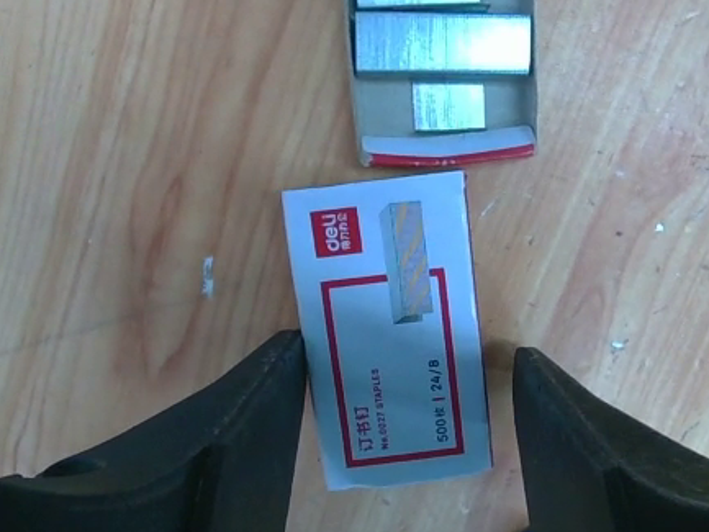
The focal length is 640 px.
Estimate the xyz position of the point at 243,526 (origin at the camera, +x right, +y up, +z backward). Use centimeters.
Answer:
(-1.5, -3.5, -8.8)

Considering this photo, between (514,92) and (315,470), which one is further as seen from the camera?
(315,470)

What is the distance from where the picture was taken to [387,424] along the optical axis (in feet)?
0.462

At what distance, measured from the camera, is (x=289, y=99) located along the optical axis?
14.4 cm

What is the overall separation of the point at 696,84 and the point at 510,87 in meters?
0.043

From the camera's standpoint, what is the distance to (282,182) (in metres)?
0.148

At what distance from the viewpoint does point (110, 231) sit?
15.2 centimetres

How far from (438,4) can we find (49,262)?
0.344ft

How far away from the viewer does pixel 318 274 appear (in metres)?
0.137

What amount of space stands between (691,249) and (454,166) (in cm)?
6.0

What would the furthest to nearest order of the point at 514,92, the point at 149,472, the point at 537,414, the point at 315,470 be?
the point at 315,470 → the point at 514,92 → the point at 537,414 → the point at 149,472

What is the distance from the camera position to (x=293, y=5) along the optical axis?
14.1 cm

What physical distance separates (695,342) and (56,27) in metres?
0.163

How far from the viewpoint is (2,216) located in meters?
0.153

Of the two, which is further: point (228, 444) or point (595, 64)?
point (595, 64)

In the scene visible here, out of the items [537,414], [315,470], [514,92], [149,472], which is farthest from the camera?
[315,470]

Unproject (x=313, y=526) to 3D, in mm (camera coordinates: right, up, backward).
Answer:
(-10, -66, -161)

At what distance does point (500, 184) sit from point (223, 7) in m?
0.072

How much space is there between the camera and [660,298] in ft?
0.478

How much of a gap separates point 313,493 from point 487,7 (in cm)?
12.1

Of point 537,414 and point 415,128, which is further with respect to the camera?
point 415,128

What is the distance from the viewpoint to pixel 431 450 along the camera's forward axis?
141mm

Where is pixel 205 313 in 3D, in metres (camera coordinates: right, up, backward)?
(-0.035, -0.011, -0.154)
